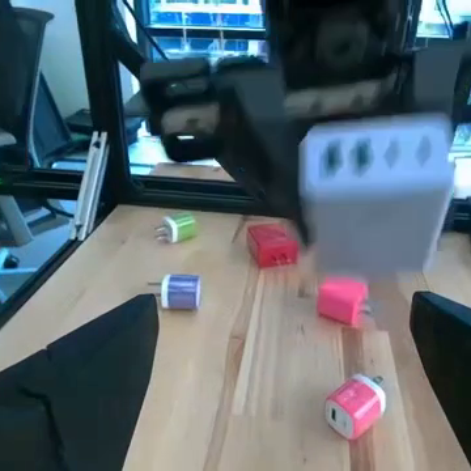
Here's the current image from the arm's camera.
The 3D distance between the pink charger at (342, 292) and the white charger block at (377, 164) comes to 11 in.
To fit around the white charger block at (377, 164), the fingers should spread 2 in.
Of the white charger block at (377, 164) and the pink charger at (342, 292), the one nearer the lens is the white charger block.
